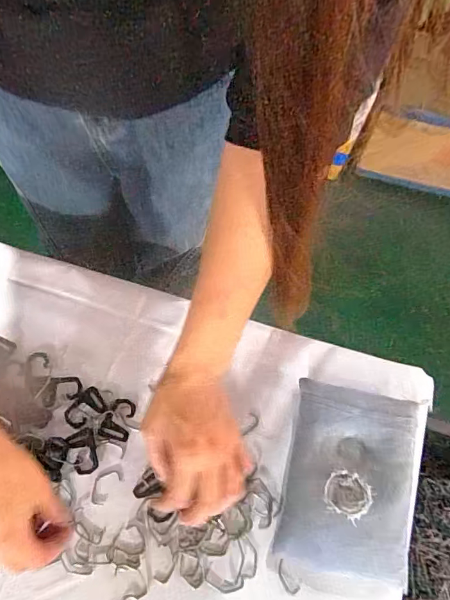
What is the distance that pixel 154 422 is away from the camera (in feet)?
1.157

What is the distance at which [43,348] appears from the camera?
0.450m

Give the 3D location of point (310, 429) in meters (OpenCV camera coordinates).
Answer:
(0.078, 0.123, 0.417)

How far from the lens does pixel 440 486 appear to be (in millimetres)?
568

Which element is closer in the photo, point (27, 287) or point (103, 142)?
point (103, 142)

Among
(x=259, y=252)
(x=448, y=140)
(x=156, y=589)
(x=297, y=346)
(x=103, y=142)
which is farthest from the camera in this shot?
(x=448, y=140)

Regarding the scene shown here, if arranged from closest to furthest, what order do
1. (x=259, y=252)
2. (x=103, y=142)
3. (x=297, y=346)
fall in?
1. (x=259, y=252)
2. (x=103, y=142)
3. (x=297, y=346)

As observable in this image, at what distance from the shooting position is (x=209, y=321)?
1.143ft

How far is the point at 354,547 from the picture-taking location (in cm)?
37.0

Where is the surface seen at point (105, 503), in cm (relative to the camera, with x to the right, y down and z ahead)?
(-11.3, 19.3, 39.1)

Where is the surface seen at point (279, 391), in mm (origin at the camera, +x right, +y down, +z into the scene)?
(53, 95, 453)

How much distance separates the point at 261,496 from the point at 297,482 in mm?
38

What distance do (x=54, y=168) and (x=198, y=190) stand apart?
6.15 inches

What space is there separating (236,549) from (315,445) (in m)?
0.119

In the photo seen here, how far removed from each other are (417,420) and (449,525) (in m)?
0.186

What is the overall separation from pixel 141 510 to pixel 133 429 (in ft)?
0.250

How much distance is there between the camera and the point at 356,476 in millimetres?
395

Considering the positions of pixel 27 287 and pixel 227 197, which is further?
pixel 27 287

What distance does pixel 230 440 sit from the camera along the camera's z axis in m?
0.359

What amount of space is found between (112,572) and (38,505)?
11.2 centimetres

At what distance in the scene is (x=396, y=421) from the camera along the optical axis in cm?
42.2

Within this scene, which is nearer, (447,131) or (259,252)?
(259,252)

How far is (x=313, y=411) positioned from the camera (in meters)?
0.423
